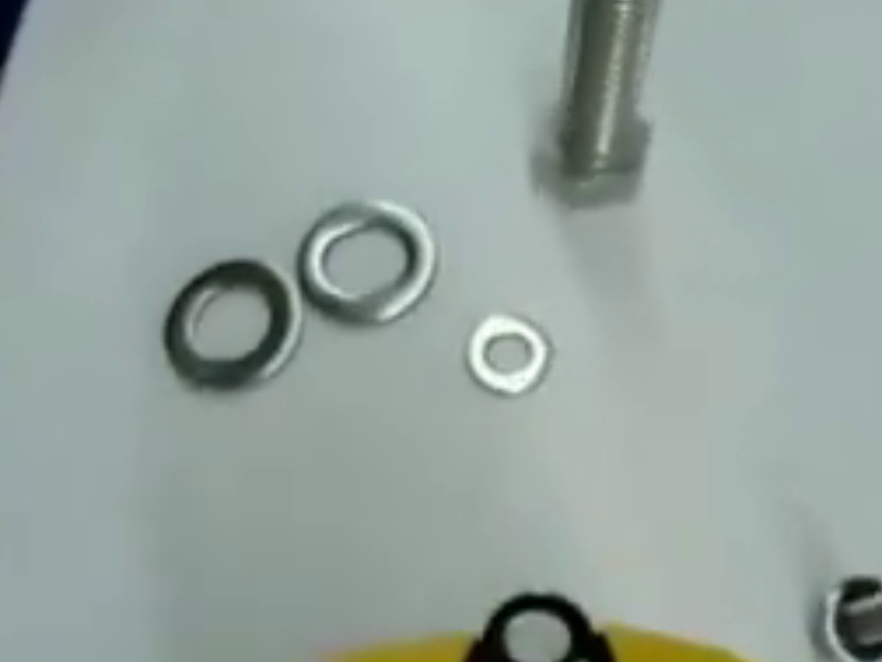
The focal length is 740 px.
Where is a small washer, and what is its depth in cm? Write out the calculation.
Pixel: (386, 302)
Endpoints: (299, 262), (435, 262)
Apparent size = 435 − 299 = 136 px
Physical size ≈ 3.5 cm
Distance = focal length × physical size ÷ apparent size = 740 × 3.5 ÷ 136 = 19.0 cm
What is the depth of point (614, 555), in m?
0.15
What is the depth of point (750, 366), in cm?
17.3
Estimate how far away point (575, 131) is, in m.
0.18
